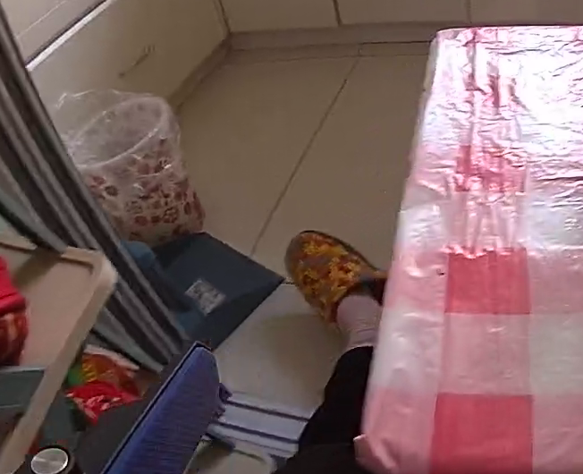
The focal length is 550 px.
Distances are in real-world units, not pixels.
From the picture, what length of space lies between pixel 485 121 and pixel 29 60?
953 mm

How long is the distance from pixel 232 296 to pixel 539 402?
0.747 meters

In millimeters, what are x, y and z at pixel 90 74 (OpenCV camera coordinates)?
(-475, -350, 1168)

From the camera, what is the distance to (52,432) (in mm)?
311

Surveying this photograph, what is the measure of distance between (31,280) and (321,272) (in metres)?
0.538

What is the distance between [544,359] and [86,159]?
952 millimetres

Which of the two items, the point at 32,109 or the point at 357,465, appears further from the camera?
the point at 32,109

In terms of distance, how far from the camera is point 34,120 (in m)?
0.514

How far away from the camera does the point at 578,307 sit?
12.22 inches

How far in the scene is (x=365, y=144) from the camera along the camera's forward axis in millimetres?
1217

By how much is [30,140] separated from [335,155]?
80.1 cm

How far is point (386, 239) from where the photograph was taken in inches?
39.75

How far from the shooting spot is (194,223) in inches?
44.18

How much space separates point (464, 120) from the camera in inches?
18.37

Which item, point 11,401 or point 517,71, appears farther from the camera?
point 517,71

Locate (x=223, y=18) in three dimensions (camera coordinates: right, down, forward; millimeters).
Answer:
(-235, -663, 1615)

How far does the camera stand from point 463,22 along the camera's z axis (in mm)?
1332

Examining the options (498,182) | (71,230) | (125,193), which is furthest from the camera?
(125,193)

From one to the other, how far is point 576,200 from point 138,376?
410 mm

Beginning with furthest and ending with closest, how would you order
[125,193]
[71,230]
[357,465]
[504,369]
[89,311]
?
[125,193] > [71,230] > [357,465] > [89,311] > [504,369]

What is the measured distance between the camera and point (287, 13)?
59.85 inches

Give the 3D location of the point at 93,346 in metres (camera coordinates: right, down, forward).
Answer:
(-0.191, 0.103, 0.493)

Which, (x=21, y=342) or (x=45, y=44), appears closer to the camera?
(x=21, y=342)
